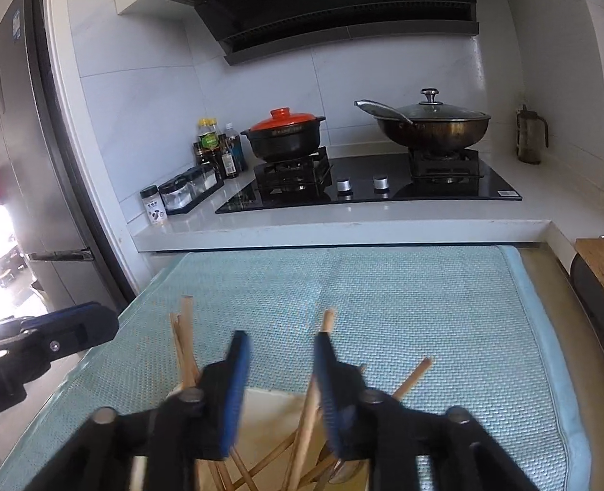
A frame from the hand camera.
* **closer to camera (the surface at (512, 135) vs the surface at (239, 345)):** The surface at (239, 345)
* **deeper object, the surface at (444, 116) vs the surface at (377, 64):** The surface at (377, 64)
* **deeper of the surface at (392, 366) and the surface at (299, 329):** The surface at (299, 329)
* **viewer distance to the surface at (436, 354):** 32.6 cm
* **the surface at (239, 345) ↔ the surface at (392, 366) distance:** 28.3 cm
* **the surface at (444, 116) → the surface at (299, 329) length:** 55.4 cm
